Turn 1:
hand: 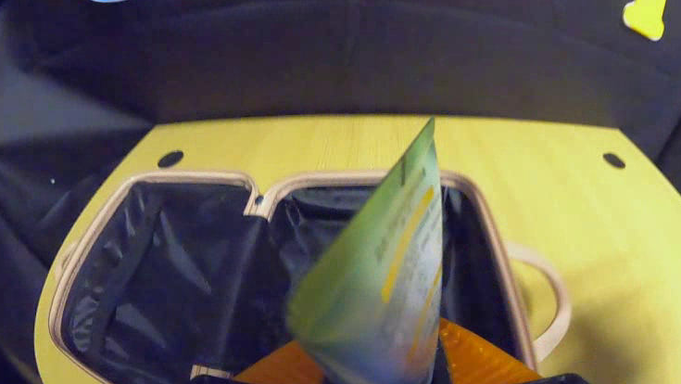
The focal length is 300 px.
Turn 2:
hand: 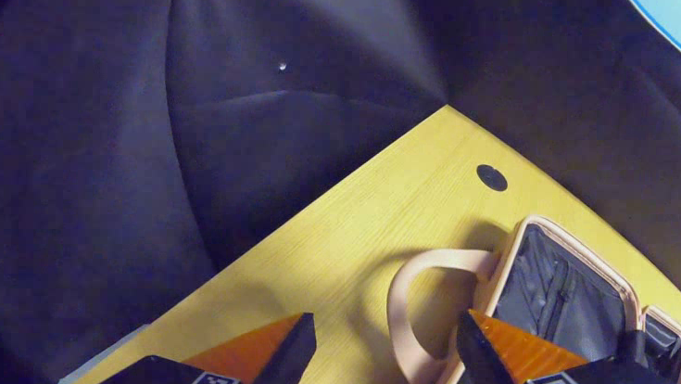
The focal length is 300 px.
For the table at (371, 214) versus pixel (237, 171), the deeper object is pixel (237, 171).
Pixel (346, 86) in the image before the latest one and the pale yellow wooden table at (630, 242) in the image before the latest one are 53 cm apart.
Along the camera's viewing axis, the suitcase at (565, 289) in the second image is 21 cm out.
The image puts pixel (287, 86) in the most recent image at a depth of 44 cm.
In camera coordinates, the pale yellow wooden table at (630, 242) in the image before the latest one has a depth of 27 cm.
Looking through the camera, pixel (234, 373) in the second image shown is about 8 cm away.
